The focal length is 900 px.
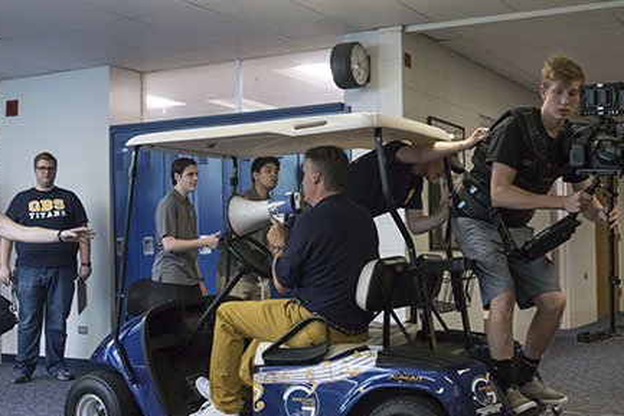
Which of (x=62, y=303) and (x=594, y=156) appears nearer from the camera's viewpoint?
(x=594, y=156)

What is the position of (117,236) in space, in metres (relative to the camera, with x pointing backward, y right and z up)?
(-8.21, -1.77, -0.26)

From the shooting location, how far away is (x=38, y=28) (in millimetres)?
6897

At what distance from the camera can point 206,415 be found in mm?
4027

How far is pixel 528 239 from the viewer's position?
404 centimetres

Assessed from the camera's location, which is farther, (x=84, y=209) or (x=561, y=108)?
(x=84, y=209)

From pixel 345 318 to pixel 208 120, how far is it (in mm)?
4302

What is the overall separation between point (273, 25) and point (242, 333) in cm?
353

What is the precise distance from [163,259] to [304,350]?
263 centimetres

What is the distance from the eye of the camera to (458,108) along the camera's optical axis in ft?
26.9

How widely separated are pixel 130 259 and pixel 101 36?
213 cm

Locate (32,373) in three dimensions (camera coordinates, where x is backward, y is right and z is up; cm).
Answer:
(-721, -224, -133)

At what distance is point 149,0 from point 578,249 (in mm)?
7402

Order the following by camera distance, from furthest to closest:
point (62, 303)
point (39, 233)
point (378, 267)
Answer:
point (62, 303), point (39, 233), point (378, 267)

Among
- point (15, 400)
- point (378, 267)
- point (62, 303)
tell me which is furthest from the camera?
point (62, 303)

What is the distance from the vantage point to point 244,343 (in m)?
4.06

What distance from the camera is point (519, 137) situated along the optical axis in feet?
12.6

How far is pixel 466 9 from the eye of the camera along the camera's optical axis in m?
6.62

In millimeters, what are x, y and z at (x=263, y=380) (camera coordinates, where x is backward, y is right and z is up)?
(-3842, -210, -742)

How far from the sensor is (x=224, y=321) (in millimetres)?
3983

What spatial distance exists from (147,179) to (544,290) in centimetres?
480

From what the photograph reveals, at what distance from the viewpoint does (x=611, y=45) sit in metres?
8.07
